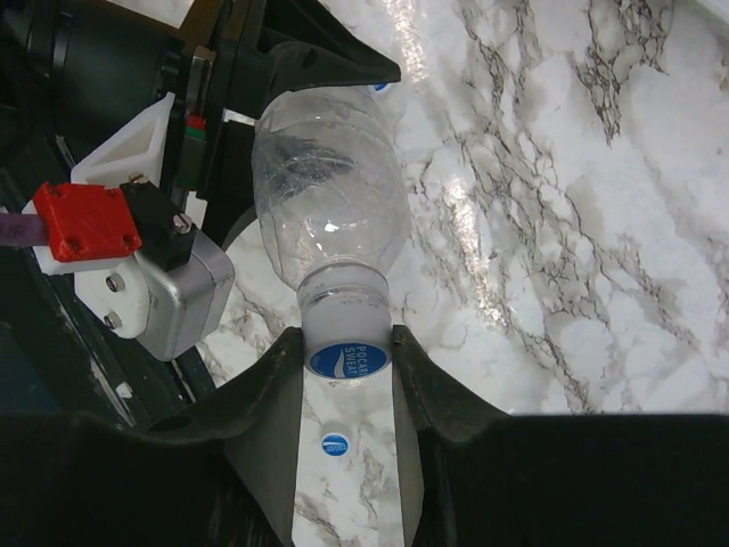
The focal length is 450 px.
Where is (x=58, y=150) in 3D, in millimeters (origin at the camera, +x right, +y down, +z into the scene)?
(-249, -100, 356)

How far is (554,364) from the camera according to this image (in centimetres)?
39.6

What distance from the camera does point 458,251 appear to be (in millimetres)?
365

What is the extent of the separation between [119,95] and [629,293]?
382 millimetres

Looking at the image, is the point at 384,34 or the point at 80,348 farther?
the point at 80,348

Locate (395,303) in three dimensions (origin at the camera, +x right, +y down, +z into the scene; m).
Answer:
(0.024, 0.024, 0.383)

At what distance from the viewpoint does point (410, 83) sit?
325 millimetres

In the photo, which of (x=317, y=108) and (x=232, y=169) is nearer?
(x=317, y=108)

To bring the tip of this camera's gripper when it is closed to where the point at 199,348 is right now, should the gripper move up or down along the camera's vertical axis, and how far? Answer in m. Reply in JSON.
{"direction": "down", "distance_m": 0.046}

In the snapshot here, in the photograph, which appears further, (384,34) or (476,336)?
(476,336)

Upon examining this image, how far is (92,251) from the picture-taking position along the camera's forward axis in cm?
10.3

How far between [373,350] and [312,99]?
0.114 m

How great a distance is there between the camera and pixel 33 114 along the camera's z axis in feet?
0.542

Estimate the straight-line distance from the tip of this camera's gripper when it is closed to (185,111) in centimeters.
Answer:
9.5

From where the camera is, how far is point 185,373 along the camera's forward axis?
1.416 feet

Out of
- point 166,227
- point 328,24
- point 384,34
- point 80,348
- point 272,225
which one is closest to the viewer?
point 166,227

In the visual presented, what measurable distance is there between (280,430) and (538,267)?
12.72 inches

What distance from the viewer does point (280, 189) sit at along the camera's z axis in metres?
0.168

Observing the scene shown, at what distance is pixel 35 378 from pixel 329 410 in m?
0.283

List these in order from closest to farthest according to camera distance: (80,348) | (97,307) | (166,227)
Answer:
(166,227), (97,307), (80,348)

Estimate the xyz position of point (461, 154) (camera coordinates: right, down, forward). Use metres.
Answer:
(0.072, -0.092, 0.340)

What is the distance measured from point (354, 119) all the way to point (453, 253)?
198 mm

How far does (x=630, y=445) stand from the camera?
3.3 cm

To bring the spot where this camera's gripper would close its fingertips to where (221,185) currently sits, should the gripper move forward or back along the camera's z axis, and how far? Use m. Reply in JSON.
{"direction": "forward", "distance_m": 0.071}

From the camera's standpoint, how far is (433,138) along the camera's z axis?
33.7 cm

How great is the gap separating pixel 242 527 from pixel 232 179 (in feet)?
0.606

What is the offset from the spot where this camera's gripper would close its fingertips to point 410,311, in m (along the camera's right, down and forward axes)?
(0.043, 0.011, 0.236)
